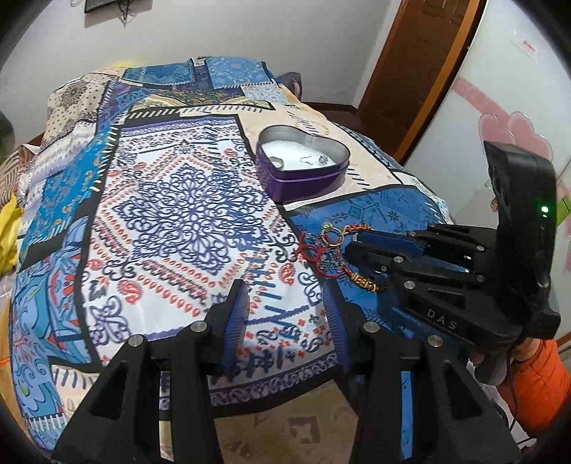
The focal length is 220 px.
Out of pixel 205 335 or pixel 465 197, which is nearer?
pixel 205 335

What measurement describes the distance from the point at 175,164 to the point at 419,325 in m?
0.258

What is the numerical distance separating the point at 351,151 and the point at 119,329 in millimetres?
317

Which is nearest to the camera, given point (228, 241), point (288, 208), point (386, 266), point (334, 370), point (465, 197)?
point (334, 370)

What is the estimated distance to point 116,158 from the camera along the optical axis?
0.585ft

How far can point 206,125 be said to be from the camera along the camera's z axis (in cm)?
25.8

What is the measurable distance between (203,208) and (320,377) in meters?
0.161

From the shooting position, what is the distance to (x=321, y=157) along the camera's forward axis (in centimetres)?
22.8

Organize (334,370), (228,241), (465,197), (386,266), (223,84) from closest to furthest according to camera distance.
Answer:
(334,370)
(386,266)
(228,241)
(223,84)
(465,197)

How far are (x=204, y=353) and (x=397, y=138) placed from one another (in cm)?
206.5

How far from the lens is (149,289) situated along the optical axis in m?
0.104

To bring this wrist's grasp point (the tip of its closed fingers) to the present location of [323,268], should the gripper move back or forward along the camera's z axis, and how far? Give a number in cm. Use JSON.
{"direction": "forward", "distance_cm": 3.7}

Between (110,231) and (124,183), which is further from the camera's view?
(124,183)

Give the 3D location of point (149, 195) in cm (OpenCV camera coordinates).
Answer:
(-12.8, -3.3, 17.5)

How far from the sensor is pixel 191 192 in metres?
0.195

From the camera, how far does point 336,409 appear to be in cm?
9.3

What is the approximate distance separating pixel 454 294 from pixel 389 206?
143 millimetres

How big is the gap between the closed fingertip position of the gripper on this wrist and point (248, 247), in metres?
0.050

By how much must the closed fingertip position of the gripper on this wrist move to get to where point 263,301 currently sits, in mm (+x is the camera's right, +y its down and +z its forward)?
(-15, 12, 8)

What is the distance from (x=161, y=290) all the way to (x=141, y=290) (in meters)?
0.013

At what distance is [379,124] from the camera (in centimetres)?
176.5

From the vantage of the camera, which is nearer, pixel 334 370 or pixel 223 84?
pixel 334 370

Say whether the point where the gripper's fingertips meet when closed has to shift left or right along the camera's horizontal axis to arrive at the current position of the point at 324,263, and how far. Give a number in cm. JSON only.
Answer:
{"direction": "right", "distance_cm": 3.0}

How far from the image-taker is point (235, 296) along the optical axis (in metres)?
0.101

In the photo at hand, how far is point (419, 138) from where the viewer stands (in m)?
0.980

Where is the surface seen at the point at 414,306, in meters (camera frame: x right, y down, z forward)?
(0.071, 0.042, 0.102)

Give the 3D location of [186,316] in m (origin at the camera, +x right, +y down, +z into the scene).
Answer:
(-0.054, 0.046, 0.103)
